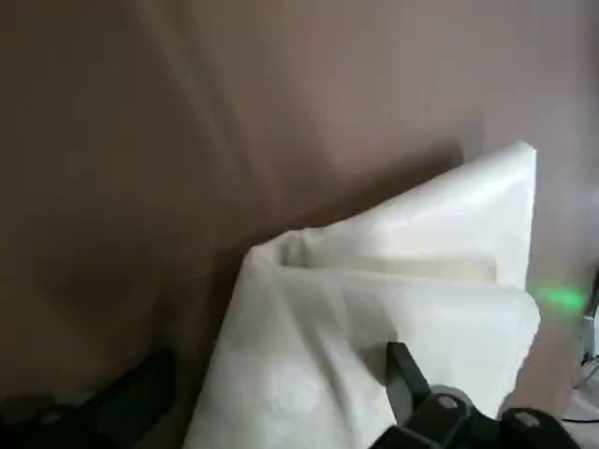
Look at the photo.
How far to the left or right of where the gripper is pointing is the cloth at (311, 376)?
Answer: Right 12 mm
